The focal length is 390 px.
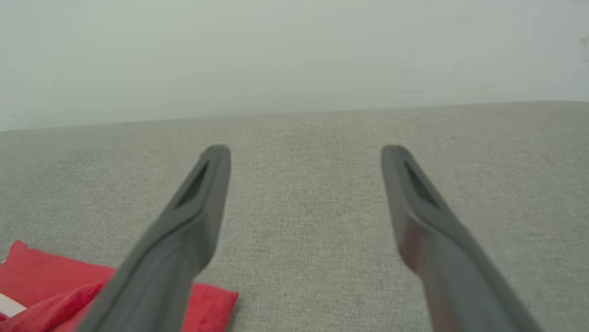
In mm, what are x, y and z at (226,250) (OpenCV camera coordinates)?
(-55, 68, 319)

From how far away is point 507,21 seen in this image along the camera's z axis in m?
0.570

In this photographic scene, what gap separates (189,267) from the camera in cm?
7.9

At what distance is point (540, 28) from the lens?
567mm

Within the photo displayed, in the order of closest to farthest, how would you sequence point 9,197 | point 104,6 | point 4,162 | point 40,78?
point 9,197, point 4,162, point 104,6, point 40,78

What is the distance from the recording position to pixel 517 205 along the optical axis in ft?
1.056

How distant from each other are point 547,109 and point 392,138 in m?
0.208

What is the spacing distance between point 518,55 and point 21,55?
3.026 feet

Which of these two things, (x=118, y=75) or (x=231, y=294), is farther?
(x=118, y=75)

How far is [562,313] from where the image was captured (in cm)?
24.6

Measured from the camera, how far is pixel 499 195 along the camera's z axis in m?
0.333

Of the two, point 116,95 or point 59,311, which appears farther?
point 116,95

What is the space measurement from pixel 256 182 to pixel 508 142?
269mm

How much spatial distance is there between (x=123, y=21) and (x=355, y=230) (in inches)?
22.95

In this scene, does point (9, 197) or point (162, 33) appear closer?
point (9, 197)

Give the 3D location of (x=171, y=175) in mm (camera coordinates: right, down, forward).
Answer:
(-133, 9, 418)

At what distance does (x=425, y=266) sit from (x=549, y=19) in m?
0.653

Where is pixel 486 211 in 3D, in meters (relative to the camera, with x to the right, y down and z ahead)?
(0.161, 0.037, 0.319)

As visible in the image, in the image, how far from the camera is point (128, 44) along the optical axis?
68.6 centimetres

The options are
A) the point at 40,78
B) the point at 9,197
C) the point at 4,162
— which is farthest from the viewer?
the point at 40,78

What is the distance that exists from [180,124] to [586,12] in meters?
0.630

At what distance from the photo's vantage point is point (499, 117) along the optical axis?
1.461 feet

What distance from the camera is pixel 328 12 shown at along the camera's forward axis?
1.973 feet
